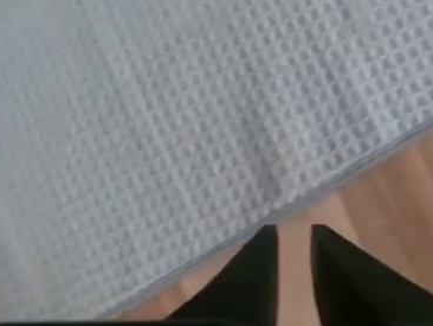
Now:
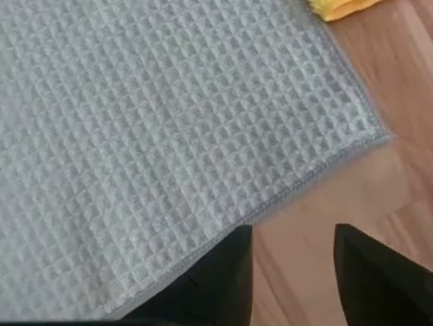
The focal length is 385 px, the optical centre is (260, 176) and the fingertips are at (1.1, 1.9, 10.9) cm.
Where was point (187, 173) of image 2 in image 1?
[365, 75]
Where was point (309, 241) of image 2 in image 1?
out of view
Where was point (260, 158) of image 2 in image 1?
out of view
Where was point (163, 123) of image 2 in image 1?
[342, 24]
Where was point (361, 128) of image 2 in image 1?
out of view
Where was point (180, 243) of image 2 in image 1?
[354, 145]
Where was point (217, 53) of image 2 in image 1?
out of view
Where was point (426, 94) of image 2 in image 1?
out of view
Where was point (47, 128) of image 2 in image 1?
[224, 24]
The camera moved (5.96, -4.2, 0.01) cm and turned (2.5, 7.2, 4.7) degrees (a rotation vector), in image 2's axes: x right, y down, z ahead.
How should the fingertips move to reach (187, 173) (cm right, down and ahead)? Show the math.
In image 1: (365, 75)
Lens distortion: small
Corrected for the turn = (365, 75) rotated by (-2.5, -7.2, -4.7) degrees = (306, 89)
Disparity in x = 306 − 187 = 119 px
Pixels from centre = 306 − 260 = 46 px
Depth = (focal length × move right − pixels from centre × move ahead) / disparity = (385 × 5.96 − 46 × 0.01) / 119 = (2294.6 − 0.46) / 119 = 2294.14 / 119 = 19.3 cm
Right of the camera = (x − centre x) × depth / focal length = (187 − 260) × 19.3 / 385 = -3.7 cm
Down from the camera = (y − centre y) × depth / focal length = (173 − 176) × 19.3 / 385 = -0.2 cm
From the fingertips = (right, down, depth) − fingertips = (-3.7, -0.2, 19.3) − (1.1, 1.9, 10.9) = (-4.8, -2.1, 8.4) cm
If I closed now, would that point be between the fingertips? no
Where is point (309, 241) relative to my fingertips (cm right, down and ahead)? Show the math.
In image 1: out of view, so can't triangulate
Depth by eye ≈ 18.9 cm
Right of the camera = (x − centre x) × depth / focal length = (309 − 260) × 18.9 / 385 = 2.4 cm
Down from the camera = (y − centre y) × depth / focal length = (241 − 176) × 18.9 / 385 = 3.2 cm
From the fingertips = (right, down, depth) − fingertips = (2.4, 3.2, 18.9) − (1.1, 1.9, 10.9) = (1.3, 1.3, 8.0) cm
If I closed now, would that point be between the fingertips? no
